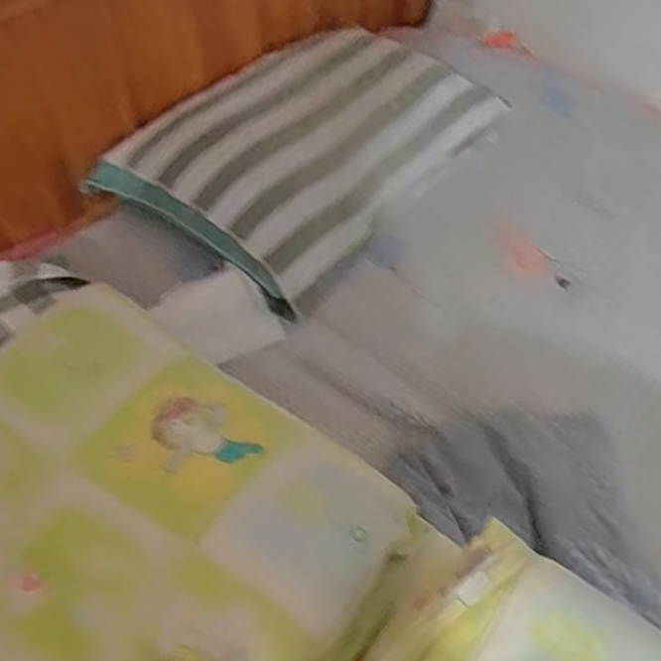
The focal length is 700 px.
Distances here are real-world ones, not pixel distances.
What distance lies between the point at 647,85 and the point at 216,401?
4.659 ft

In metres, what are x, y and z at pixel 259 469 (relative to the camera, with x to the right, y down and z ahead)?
(-0.063, 0.123, 0.623)

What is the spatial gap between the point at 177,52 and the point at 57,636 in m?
1.057

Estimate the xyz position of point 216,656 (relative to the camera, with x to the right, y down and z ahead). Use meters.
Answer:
(-0.089, 0.256, 0.553)

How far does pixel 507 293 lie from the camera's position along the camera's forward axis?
3.729 ft

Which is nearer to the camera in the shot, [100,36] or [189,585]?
[189,585]

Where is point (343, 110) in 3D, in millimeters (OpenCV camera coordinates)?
(24, -394, 1261)

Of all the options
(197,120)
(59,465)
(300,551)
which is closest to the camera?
(300,551)

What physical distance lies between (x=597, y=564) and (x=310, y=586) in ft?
1.349

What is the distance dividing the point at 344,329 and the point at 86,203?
19.91 inches

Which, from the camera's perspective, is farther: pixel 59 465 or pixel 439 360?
pixel 439 360

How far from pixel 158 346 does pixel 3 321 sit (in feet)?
1.103

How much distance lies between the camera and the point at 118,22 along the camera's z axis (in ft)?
3.884

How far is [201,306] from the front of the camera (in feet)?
3.434

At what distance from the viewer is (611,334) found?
1.071 m

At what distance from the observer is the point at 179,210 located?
1.086 meters

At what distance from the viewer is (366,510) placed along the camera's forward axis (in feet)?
1.933

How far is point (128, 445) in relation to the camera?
645 millimetres

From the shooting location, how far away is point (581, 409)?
974 mm

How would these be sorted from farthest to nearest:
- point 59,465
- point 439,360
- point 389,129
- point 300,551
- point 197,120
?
point 389,129, point 197,120, point 439,360, point 59,465, point 300,551

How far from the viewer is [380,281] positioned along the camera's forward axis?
1.119 m

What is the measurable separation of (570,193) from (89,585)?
116.8cm
